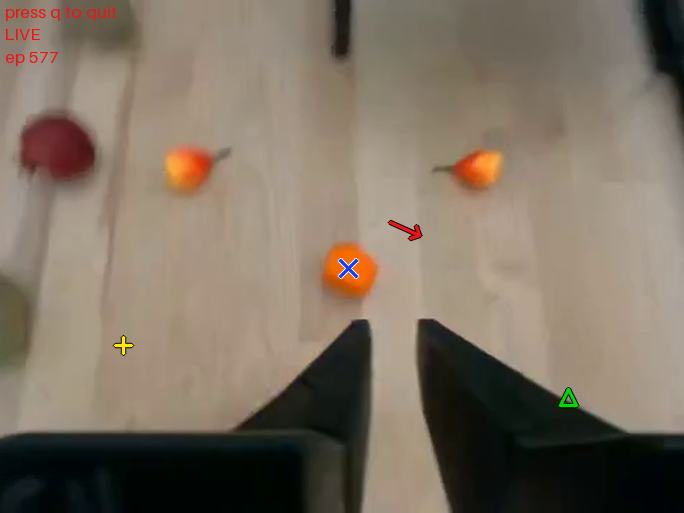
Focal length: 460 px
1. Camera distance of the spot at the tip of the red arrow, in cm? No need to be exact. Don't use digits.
Thirty-seven centimetres
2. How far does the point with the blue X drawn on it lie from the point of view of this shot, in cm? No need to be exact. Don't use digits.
Thirty-two centimetres
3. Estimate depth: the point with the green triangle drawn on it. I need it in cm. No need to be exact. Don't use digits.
Thirty-four centimetres
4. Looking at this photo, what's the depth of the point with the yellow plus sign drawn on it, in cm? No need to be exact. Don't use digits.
Thirty-three centimetres
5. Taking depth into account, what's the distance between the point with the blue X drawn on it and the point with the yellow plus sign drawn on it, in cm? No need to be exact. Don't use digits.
Seventeen centimetres
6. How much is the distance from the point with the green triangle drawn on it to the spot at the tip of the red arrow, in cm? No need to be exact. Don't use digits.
Sixteen centimetres
